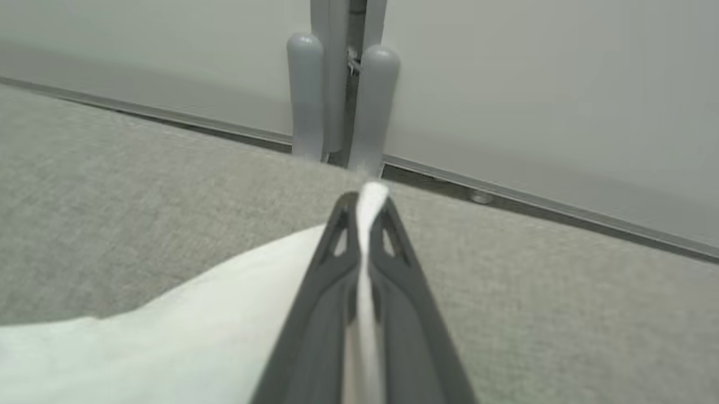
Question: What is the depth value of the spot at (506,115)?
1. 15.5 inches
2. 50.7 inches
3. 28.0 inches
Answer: 1

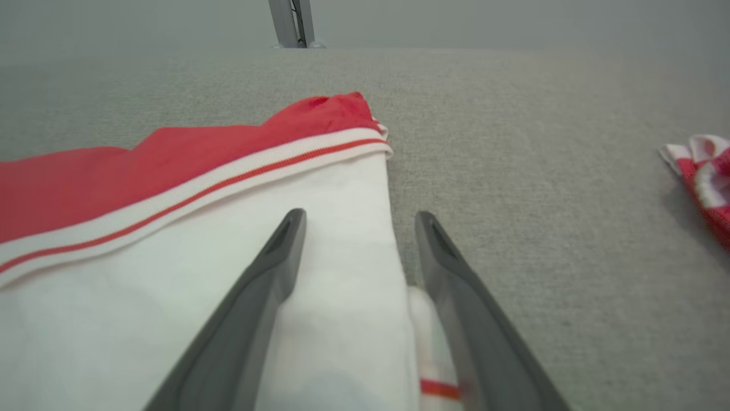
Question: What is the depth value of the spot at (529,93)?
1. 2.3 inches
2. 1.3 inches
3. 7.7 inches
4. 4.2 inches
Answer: 3

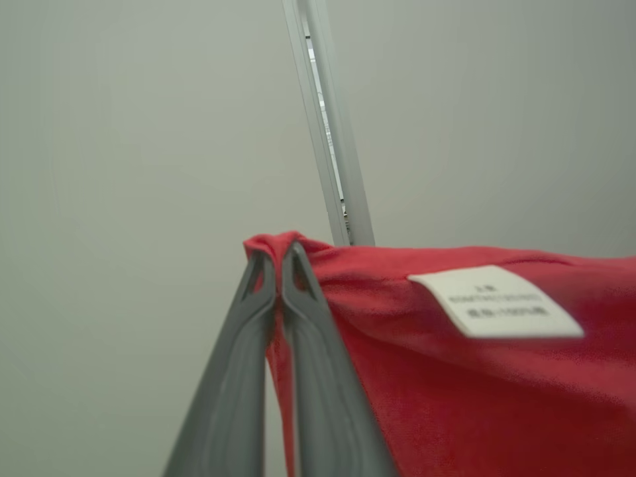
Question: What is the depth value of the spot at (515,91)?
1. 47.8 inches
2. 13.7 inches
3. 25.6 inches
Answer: 3

